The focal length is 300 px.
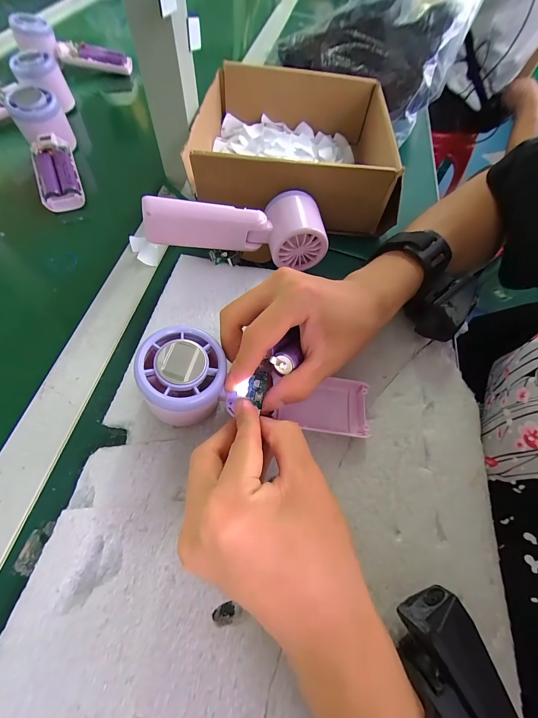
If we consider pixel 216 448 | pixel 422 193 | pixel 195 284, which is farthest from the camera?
pixel 422 193

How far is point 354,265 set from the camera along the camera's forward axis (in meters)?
0.331

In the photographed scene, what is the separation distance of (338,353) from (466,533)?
0.481 feet

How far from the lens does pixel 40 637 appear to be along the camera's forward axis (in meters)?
0.162

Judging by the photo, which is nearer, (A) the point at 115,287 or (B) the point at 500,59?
(A) the point at 115,287

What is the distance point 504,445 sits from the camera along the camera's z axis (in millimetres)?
214

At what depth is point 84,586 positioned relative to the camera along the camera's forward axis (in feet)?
0.579

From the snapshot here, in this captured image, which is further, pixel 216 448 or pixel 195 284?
pixel 195 284

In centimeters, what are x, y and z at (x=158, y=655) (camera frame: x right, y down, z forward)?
(-6.0, 16.1, 16.3)

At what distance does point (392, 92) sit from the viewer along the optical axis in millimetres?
387

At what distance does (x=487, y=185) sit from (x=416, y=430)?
0.234 metres

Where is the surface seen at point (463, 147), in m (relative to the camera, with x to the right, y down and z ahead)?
(0.738, -0.801, 1.140)

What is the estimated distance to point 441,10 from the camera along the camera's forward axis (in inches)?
14.50

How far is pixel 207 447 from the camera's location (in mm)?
172

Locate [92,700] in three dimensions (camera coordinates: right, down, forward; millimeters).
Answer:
(-90, 174, 153)

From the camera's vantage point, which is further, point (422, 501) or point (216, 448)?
point (422, 501)

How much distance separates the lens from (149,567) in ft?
0.597

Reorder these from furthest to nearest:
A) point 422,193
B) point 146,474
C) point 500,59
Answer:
1. point 500,59
2. point 422,193
3. point 146,474

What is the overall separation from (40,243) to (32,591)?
0.646m

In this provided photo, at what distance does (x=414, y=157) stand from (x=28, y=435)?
600 mm

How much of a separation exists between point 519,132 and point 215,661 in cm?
162.6

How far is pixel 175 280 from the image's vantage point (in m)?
0.286

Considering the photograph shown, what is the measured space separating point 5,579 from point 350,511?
21.9 centimetres
